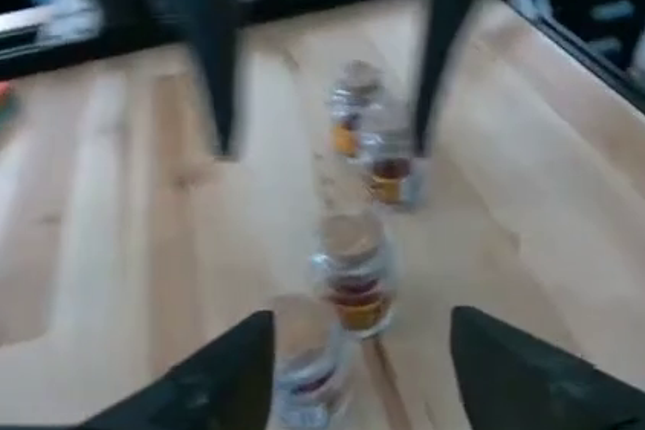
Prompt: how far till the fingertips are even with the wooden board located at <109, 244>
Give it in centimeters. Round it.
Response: The wooden board located at <109, 244> is 20 centimeters ahead.

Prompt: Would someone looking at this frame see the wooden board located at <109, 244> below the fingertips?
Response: No.

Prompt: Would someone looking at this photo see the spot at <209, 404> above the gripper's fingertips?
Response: No.

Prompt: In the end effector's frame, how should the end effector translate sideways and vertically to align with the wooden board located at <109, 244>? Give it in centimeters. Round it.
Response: The alignment correction needed for the wooden board located at <109, 244> in the tool frame is 14 centimeters to the left and 5 centimeters down.

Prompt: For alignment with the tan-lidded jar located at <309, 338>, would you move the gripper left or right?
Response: Left, no doubt.

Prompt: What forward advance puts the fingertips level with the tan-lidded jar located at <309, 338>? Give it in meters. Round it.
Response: 0.07 meters from the fingertips.

